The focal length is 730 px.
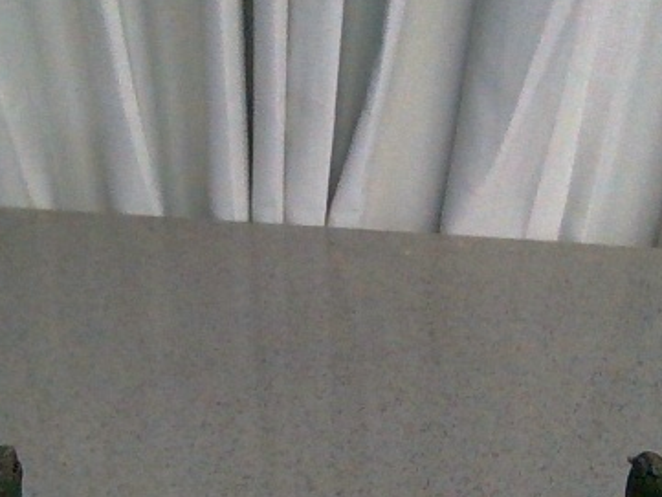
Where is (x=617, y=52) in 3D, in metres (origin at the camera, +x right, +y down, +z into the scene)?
(0.213, -0.146, 0.579)

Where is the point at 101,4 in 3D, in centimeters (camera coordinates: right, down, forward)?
(-18.9, -20.0, 60.1)

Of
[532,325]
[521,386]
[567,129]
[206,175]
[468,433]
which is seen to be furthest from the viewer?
[206,175]

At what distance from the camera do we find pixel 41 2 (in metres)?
0.639

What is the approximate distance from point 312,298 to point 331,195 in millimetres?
136

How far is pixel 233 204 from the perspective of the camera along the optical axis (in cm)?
69.1

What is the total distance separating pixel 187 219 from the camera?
0.700 metres

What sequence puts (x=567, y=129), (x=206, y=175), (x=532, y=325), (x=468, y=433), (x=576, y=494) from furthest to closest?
1. (x=206, y=175)
2. (x=567, y=129)
3. (x=532, y=325)
4. (x=468, y=433)
5. (x=576, y=494)

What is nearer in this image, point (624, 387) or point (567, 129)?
point (624, 387)

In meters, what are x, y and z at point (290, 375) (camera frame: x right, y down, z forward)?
(-0.027, 0.085, 0.486)

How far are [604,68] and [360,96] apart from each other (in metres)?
0.186

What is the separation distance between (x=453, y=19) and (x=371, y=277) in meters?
0.211

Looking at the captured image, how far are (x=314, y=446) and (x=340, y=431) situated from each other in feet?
0.067

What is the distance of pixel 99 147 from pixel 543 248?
419 mm

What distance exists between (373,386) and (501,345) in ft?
0.341

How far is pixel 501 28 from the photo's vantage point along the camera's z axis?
1.844ft

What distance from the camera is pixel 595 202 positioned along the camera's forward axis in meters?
0.647

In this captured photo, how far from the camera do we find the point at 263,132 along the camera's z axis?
644 mm

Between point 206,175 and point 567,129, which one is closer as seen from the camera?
point 567,129

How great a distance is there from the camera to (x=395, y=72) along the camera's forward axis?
60.6 cm

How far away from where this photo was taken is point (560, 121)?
590 millimetres

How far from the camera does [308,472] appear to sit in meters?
0.405

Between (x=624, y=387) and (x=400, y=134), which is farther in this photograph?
(x=400, y=134)
